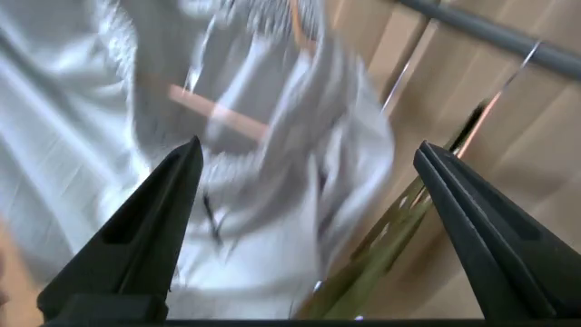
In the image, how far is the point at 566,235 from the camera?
0.516 metres
